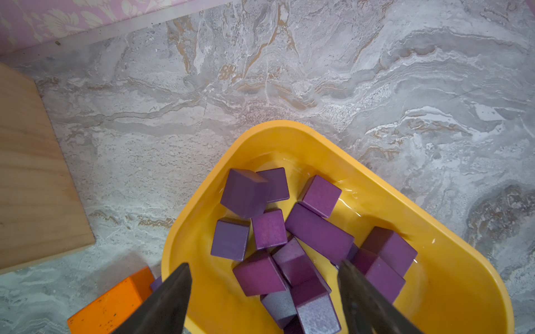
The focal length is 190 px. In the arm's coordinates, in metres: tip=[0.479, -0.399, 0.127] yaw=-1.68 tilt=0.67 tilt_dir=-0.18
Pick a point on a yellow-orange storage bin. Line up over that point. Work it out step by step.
Yellow-orange storage bin: at (289, 130)
Where the gripper would land: (261, 241)
Gap right in the image: about 0.024 m
Gap up in the image: about 0.088 m
Image right, in the arm's axes = (cos(yaw), sin(yaw)) = (cos(-1.68), sin(-1.68)) = (-0.109, -0.994)
Image up, in the arm's axes = (-sin(yaw), cos(yaw)) = (0.994, -0.109)
Move = gap right * image right + gap up * image up = 0.024 * (-0.109, -0.994) + 0.088 * (0.994, -0.109) = (0.085, -0.033) m
Target = tip + move = (0.479, -0.399) + (0.085, -0.033) = (0.564, -0.432) m
Distance to move = sqrt(0.085^2 + (-0.033)^2) = 0.091 m
Lined up before moving (within 0.02 m)? 0.091 >= 0.02, so no
